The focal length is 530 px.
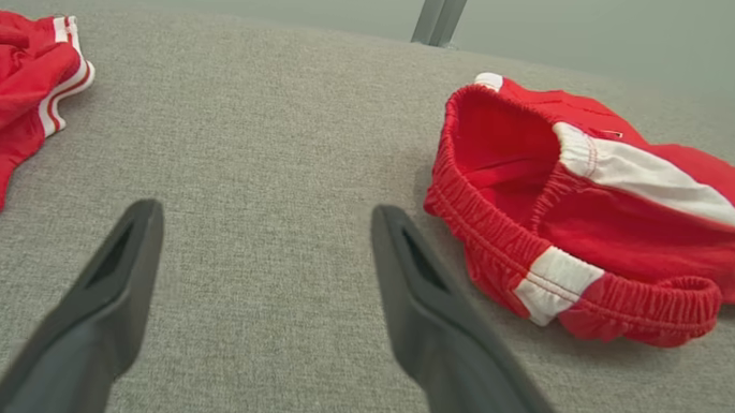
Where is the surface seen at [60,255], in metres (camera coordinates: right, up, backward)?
(-0.133, -0.022, -0.206)

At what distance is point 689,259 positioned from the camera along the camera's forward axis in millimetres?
272

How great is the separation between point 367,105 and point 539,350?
188 mm

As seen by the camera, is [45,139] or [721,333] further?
[721,333]

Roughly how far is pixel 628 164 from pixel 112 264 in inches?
9.20

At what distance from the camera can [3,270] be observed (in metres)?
0.193

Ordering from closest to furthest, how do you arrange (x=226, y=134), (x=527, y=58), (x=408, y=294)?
(x=408, y=294) → (x=226, y=134) → (x=527, y=58)

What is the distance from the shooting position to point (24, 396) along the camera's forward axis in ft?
0.184

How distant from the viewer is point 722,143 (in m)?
0.477

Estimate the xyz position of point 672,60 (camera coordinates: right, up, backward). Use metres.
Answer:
(0.477, 0.234, -0.935)

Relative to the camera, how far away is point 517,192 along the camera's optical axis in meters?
0.286

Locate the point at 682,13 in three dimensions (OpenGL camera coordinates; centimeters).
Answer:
(46.8, 29.3, -88.3)

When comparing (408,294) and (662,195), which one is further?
(662,195)

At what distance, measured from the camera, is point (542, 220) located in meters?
0.266

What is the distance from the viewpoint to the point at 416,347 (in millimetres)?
84

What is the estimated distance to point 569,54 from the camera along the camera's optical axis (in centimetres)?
89.7

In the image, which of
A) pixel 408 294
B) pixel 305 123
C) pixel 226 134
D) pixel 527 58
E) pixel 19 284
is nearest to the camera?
pixel 408 294

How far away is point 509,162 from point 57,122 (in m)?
0.242

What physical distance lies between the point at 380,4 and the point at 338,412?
686 mm

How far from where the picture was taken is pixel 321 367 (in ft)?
0.702

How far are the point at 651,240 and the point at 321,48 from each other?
271mm

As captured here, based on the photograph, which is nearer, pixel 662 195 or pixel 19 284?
pixel 19 284

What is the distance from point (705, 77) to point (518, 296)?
906 mm
